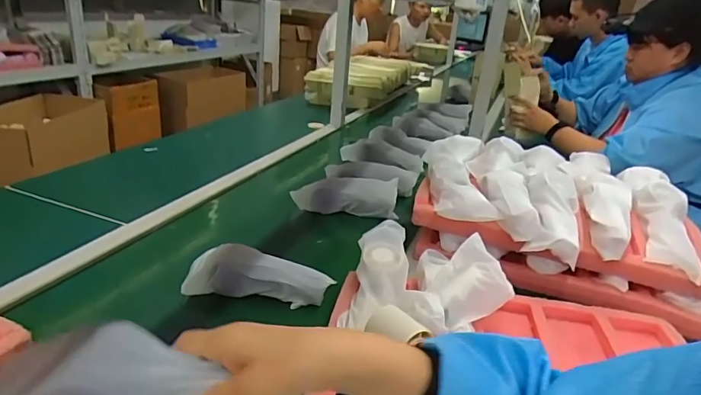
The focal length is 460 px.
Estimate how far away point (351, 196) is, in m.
0.889
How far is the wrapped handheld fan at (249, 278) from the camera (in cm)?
63.8
